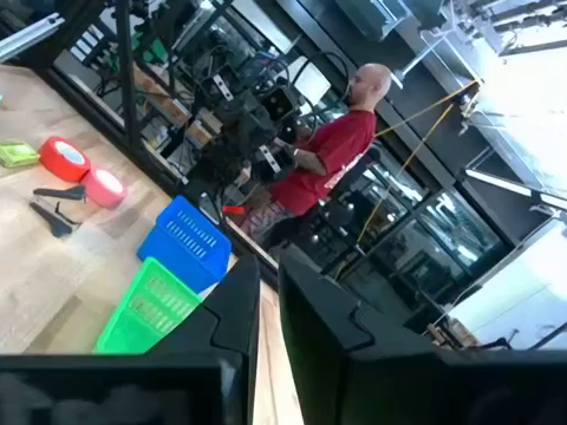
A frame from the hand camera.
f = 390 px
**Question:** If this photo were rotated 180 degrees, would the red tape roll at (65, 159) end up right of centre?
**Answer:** Yes.

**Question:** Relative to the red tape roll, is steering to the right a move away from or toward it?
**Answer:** Away from.

